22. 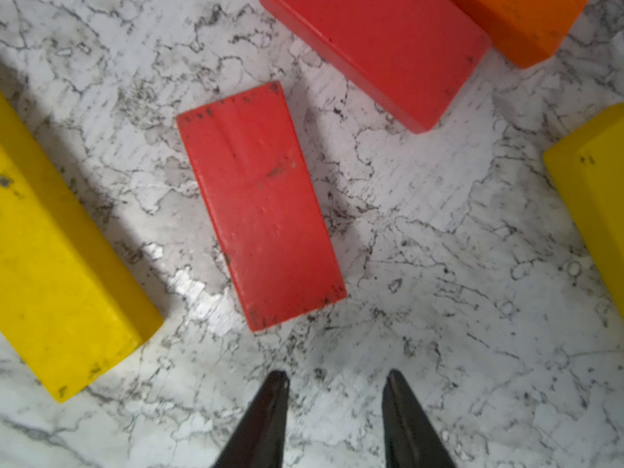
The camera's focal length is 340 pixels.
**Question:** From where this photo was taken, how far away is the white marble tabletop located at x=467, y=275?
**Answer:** Around 11.3 cm.

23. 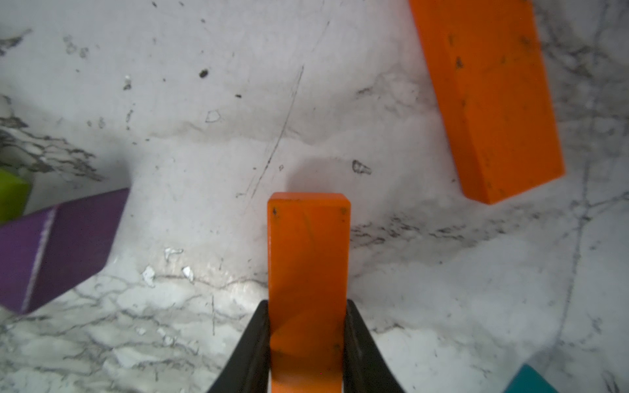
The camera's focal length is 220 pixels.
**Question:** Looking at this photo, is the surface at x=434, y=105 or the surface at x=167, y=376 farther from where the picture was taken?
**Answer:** The surface at x=167, y=376.

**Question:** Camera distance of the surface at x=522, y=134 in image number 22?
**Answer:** Around 10.5 cm.

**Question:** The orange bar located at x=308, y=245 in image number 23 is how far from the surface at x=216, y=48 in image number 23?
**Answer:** Around 7.8 cm.

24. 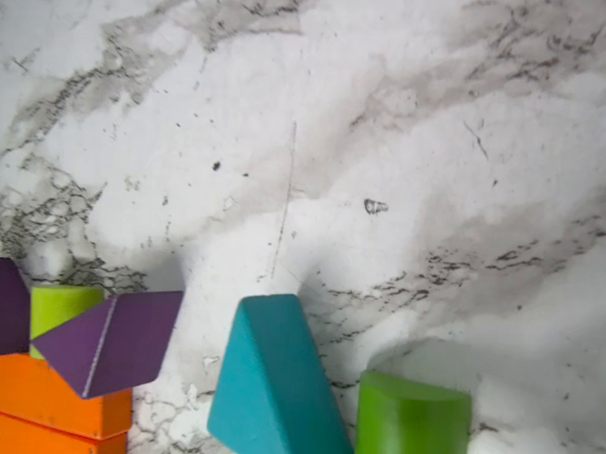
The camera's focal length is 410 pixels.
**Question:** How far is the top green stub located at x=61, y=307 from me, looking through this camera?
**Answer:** Around 21.1 cm.

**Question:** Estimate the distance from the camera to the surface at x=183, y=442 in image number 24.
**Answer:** Around 17.9 cm.

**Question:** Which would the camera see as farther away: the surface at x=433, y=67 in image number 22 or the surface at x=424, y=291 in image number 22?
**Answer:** The surface at x=424, y=291 in image number 22.

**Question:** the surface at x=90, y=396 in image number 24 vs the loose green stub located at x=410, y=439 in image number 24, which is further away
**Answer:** The surface at x=90, y=396 in image number 24.

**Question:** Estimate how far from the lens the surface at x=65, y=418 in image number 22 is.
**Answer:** Around 12.3 cm.

